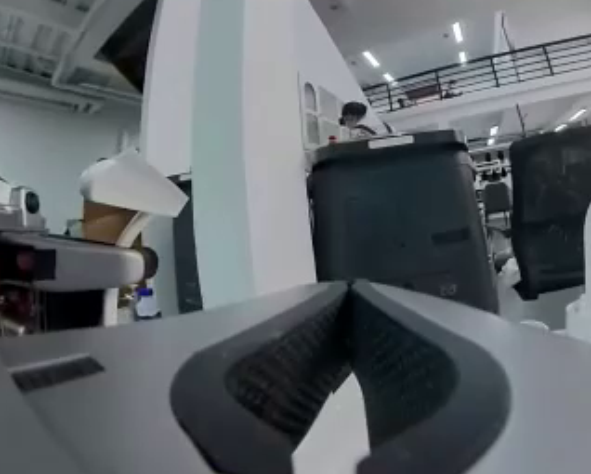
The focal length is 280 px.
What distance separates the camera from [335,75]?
8.728 ft

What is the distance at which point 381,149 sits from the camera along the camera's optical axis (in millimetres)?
731

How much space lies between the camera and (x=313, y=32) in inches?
92.75

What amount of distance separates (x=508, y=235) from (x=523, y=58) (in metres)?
5.750

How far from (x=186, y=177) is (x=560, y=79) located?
6249 millimetres

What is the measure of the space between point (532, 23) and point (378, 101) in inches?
157.71

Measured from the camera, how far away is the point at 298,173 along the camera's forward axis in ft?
2.586

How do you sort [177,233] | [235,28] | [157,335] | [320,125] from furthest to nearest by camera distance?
1. [320,125]
2. [177,233]
3. [235,28]
4. [157,335]

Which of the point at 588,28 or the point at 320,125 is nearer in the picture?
the point at 320,125

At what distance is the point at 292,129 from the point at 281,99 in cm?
9.2

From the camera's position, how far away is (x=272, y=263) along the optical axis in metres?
0.700

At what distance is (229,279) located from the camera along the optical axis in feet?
2.310

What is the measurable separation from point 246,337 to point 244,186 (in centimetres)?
57.8

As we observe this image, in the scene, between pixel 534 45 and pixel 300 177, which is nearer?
pixel 300 177

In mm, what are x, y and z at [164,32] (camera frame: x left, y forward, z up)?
(815, 1290, 1081)

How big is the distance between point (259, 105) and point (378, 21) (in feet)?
21.141

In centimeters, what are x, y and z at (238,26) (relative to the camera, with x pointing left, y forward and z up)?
(17.2, 59.1, 51.8)

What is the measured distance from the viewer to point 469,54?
4.528 m

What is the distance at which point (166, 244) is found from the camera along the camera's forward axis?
135.0 centimetres

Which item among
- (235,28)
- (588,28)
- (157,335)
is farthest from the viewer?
(588,28)

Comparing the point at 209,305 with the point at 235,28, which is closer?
the point at 235,28

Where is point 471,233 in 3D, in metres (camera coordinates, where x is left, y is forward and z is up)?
(-0.518, 0.751, -0.015)

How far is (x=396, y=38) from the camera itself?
4939 millimetres
